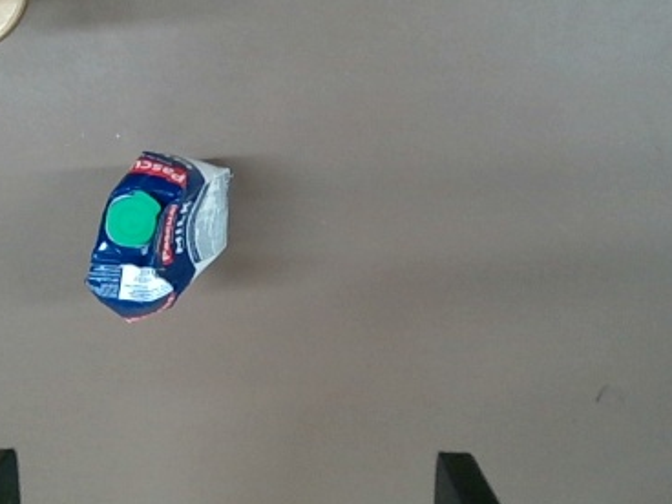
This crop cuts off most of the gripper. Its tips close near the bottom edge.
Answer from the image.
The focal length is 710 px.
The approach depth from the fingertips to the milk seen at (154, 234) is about 27.9cm.
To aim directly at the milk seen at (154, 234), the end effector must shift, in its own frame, up.
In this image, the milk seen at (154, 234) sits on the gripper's left.
